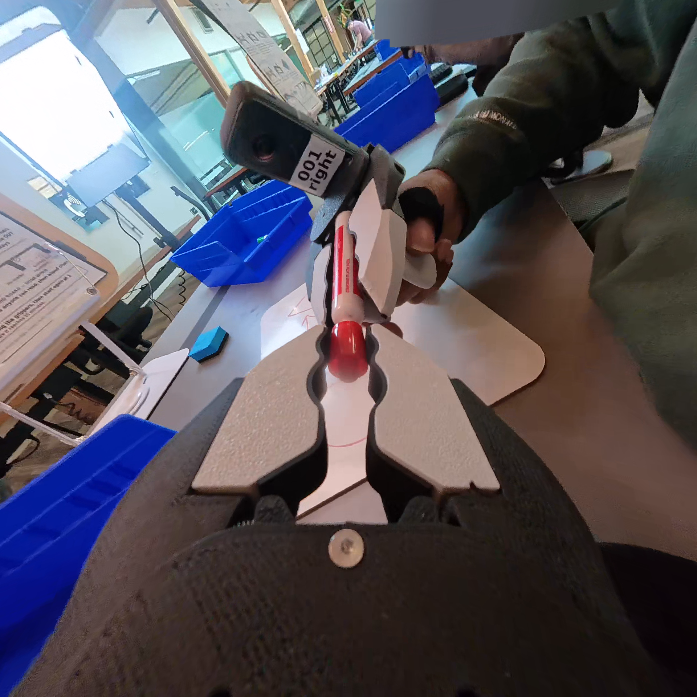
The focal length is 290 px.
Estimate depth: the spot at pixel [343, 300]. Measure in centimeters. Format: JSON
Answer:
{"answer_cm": 14.5}
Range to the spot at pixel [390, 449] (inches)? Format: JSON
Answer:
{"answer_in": 2.8}
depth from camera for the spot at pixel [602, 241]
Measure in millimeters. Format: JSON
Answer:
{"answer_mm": 218}
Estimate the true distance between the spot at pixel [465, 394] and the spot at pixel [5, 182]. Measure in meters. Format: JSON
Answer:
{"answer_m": 5.837}
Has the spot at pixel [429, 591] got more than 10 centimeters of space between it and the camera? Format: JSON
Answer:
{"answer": false}
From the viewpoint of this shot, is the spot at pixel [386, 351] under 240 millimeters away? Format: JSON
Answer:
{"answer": true}
